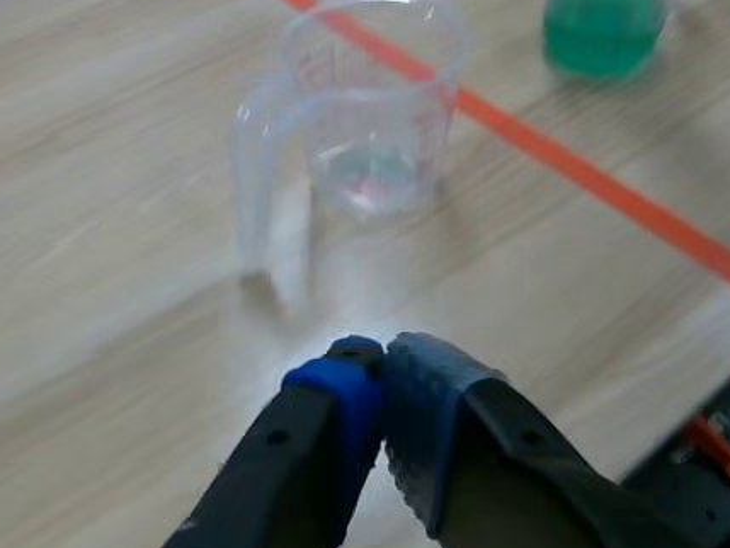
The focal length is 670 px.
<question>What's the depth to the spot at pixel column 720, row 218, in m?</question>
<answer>0.373 m</answer>
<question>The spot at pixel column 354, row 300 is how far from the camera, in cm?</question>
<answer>33.9 cm</answer>
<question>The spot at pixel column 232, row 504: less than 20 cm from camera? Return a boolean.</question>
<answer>true</answer>
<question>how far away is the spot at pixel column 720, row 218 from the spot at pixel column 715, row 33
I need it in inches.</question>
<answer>7.6 in</answer>
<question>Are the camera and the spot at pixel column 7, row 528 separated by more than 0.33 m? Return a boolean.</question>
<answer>false</answer>
